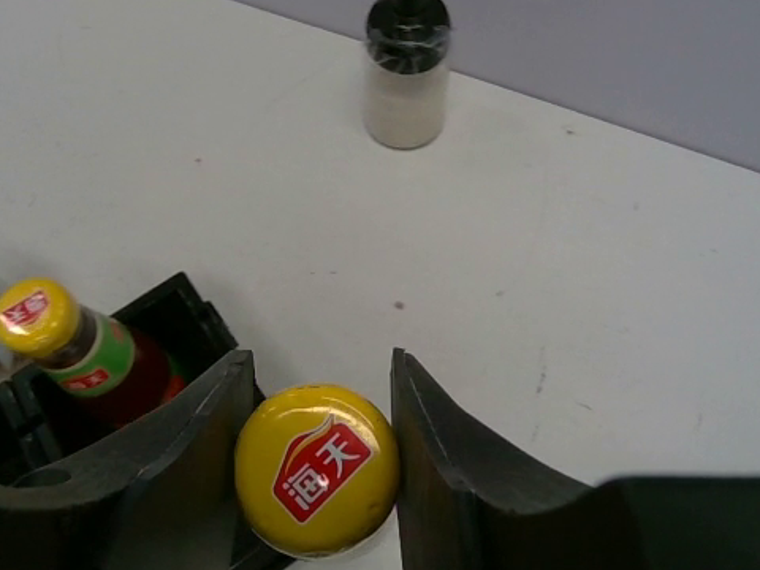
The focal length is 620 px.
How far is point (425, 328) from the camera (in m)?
0.447
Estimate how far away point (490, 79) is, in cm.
52.5
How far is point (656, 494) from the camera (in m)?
0.033
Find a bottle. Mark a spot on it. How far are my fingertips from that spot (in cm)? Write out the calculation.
Where the fingertips would meet: at (322, 365), depth ≈ 14.9 cm
Bottle: at (409, 21), depth ≈ 40.2 cm
Forward = object depth - fingertip depth = 40.2 - 14.9 = 25.3 cm
Right of the fingertips ≈ 4.6 cm
Down from the fingertips ≈ -19.6 cm
Total distance = √(forward² + right² + down²) = √(25.3² + 4.6² + (-19.6)²) = 32.3 cm
